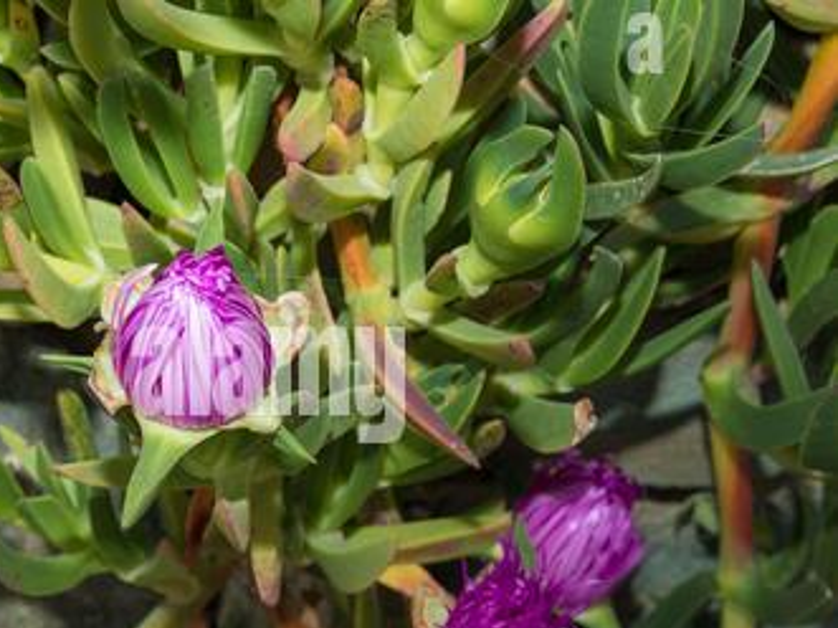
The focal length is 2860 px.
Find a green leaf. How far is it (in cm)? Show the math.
Position in the image: (56, 175)
Endpoints: (34, 69), (74, 259)
Apparent size = sqrt((74 - 34)**2 + (259 - 69)**2) = 194 px
Physical size ~ 6.8 cm
Depth = focal length * physical size / apparent size = 2860 * 6.8 / 194 = 100.2 cm
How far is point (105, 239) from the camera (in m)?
1.022
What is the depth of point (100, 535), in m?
1.081
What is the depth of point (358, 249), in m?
1.023
